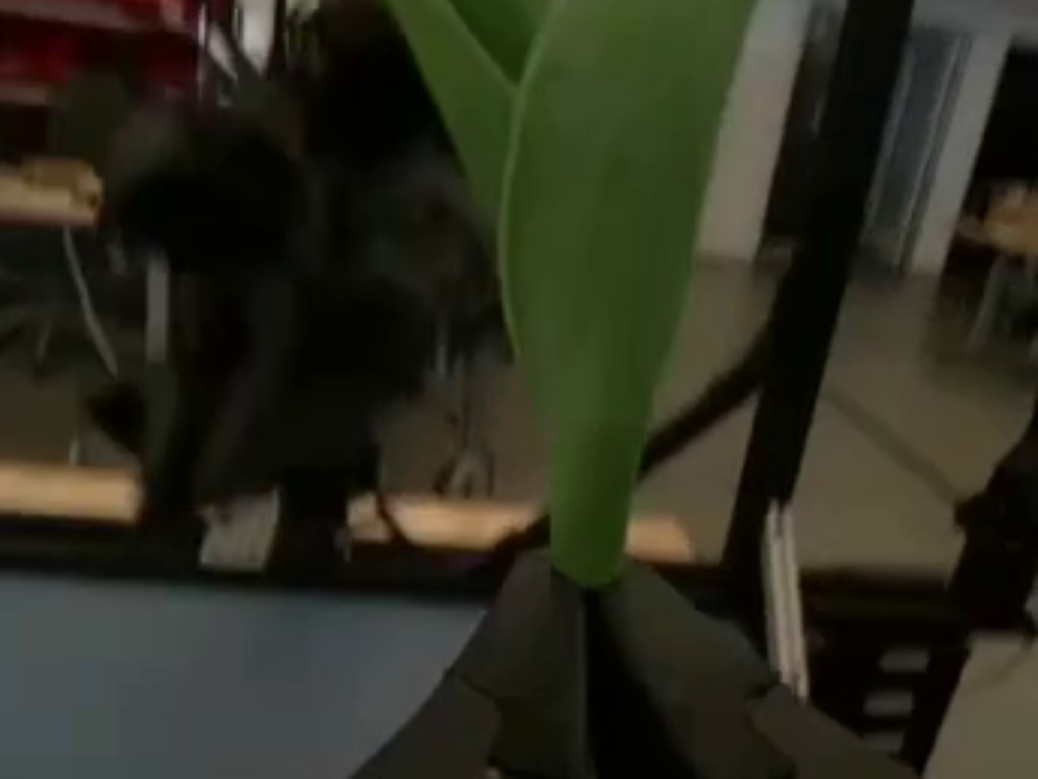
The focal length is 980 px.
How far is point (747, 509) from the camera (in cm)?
80.3
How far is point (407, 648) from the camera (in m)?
0.726
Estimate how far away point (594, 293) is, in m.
0.101
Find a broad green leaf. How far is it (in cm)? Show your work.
Location: (633, 64)
Edges: (505, 188), (694, 238)
Apparent size = √((694 - 505)² + (238 - 188)²) = 196 px
Actual size ≈ 2.0 cm
Depth = focal length · actual size / apparent size = 980 · 2.0 / 196 = 10.0 cm
